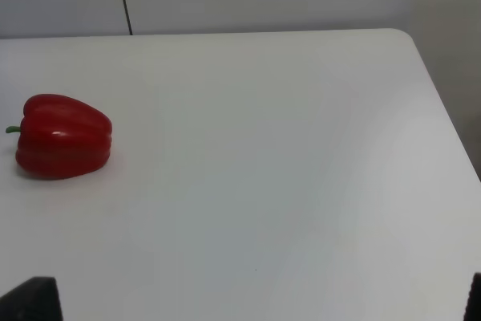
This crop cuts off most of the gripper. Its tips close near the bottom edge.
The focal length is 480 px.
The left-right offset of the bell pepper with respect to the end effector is 18.2 cm to the left.
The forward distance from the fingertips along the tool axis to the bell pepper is 33.9 cm.
